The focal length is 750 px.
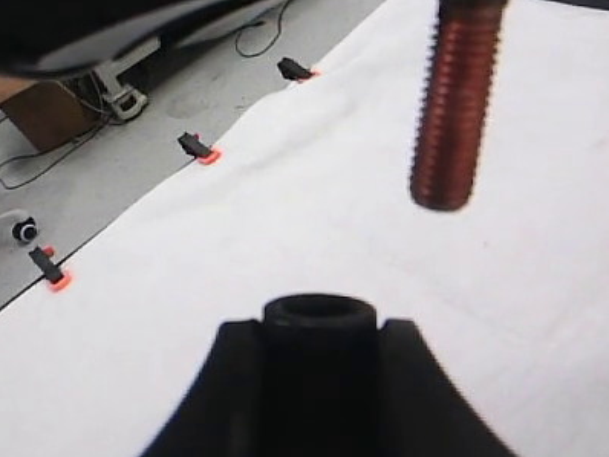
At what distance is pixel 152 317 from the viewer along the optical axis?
0.57 metres

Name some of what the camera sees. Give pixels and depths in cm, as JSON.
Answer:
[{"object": "sleeve", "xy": [315, 399], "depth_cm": 10.8}]

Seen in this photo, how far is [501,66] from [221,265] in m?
0.28

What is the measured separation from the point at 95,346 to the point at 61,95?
81.02 inches

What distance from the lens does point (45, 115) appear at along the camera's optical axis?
2480 millimetres

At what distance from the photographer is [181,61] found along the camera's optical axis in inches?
100.77

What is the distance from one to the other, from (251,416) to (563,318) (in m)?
0.37

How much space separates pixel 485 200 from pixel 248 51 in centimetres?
200.7

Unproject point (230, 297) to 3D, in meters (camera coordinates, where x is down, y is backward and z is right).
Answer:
(0.049, -0.548, -0.053)

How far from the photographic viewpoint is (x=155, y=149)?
2221 millimetres

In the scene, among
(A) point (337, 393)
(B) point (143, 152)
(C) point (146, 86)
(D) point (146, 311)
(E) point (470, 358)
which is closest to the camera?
(A) point (337, 393)

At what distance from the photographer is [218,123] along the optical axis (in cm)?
218.1

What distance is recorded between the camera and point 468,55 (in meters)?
0.10

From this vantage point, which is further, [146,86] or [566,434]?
[146,86]

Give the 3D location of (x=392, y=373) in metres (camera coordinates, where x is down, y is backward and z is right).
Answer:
(0.019, -0.100, 0.011)

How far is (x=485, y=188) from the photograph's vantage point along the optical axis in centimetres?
52.0

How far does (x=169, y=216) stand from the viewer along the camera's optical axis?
0.65m

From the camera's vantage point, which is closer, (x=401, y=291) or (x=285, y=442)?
(x=285, y=442)
